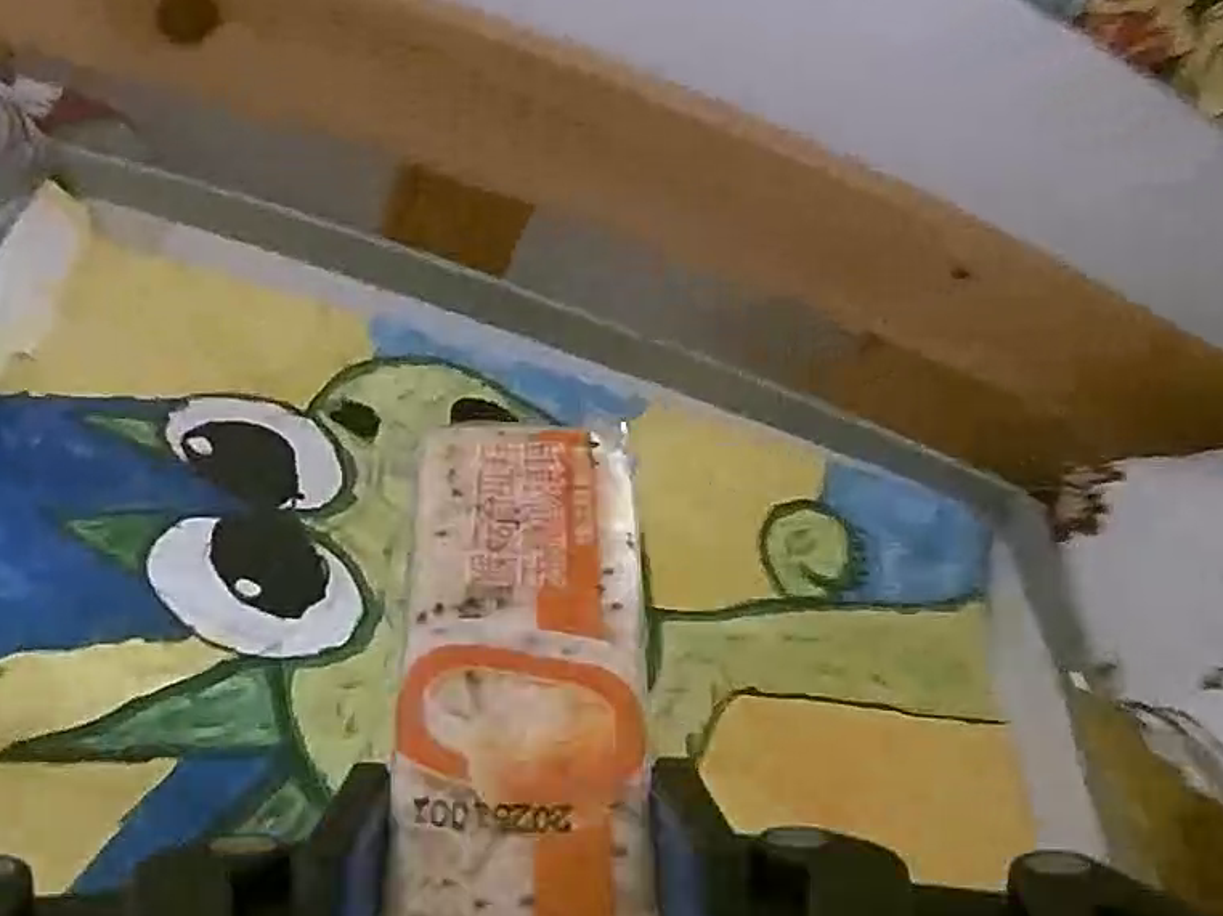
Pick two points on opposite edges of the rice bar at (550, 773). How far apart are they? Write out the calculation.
Actual size ≈ 3.1 cm
Opposite edges: (388, 767), (649, 778)
Size in the image = √((649 - 388)² + (778 - 767)²) = 261 px
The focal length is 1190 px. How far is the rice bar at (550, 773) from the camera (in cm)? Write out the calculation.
Distance = focal length × actual size / size in the image = 1190 × 3.1 / 261 = 14.1 cm
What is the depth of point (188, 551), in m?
0.288
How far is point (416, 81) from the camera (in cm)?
36.4
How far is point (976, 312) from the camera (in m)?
0.419
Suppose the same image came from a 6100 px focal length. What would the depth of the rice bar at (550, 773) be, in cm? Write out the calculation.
Distance = focal length × actual size / size in the image = 6100 × 3.1 / 261 = 72.5 cm
